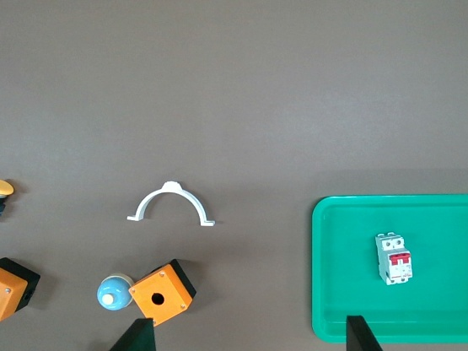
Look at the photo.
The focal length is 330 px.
**Excluding the object nearer the left edge of the view, which one remains, the white curved clip or the breaker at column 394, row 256?**
The breaker.

**A guess about which side of the white curved clip the breaker is on turned out correct. Which side was guessed, left or right?**
Right.

**Trimming the image from the top edge downward, which of the white curved clip or the breaker stays visible longer?**
The breaker.

**If a waterline drawn on the image rose steadily from its bottom edge, which of the white curved clip or the breaker would it reach first?**
The breaker.

